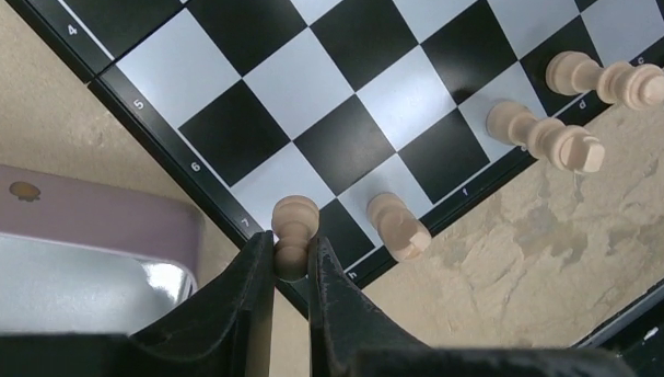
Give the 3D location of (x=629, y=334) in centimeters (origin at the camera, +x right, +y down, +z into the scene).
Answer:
(18.0, 8.8, 29.4)

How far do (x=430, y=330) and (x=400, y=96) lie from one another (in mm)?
136

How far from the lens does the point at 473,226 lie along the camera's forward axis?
243 mm

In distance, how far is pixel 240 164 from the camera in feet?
0.620

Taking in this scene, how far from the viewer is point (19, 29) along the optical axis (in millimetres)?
169

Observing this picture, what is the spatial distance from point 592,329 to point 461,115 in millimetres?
175

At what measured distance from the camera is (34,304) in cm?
20.8

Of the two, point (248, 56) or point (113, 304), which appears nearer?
point (248, 56)

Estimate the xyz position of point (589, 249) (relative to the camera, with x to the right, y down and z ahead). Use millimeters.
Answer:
(141, 33, 264)

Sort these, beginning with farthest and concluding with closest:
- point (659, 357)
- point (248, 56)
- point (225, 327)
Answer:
point (659, 357), point (248, 56), point (225, 327)

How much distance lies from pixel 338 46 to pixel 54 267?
15.5 cm

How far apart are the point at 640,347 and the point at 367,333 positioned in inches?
11.65

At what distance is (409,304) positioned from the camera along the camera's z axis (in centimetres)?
25.2

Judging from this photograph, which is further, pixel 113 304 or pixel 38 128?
pixel 113 304

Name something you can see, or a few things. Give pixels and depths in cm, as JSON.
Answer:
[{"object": "light tan pawn", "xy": [293, 220], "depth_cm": 15.5}]

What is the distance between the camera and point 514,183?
9.40 inches

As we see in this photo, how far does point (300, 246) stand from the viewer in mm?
145

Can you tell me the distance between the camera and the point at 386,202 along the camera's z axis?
0.659 ft
